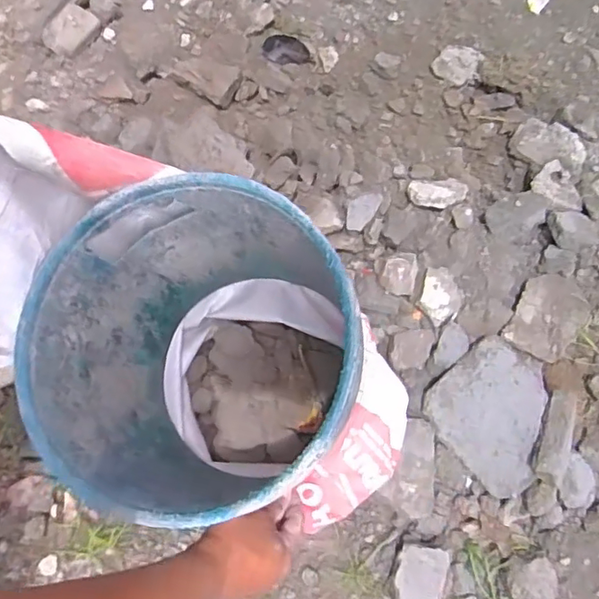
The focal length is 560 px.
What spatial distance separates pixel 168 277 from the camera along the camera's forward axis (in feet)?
2.242

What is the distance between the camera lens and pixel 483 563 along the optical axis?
83.2cm

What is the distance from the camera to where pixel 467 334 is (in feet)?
2.990

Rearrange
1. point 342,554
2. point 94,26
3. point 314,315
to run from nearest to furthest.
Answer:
point 314,315, point 342,554, point 94,26

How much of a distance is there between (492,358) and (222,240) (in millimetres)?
475

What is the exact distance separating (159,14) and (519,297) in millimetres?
1022

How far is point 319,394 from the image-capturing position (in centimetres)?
72.9

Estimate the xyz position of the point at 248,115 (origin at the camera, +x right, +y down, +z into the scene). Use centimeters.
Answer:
(-10.2, -37.2, 112.6)

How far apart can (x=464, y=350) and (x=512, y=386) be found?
3.57 inches

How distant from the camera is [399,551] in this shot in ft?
2.711

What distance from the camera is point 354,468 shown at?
2.389 ft

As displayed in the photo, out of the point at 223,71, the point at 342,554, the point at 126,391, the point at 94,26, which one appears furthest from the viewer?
the point at 94,26

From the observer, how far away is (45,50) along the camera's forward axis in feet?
4.105

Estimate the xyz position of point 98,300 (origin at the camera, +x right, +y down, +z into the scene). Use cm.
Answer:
(-21.8, 0.1, 60.5)

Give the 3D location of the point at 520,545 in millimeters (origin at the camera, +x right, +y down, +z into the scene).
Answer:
(330, 368, 834)

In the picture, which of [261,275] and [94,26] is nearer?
[261,275]

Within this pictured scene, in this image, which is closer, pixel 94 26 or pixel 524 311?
pixel 524 311

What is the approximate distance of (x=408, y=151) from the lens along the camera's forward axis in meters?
1.072

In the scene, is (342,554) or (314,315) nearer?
(314,315)

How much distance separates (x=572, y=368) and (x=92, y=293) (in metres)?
0.783

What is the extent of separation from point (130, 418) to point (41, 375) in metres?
0.148

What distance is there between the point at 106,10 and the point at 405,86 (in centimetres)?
70.3

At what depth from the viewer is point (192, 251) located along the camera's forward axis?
660mm
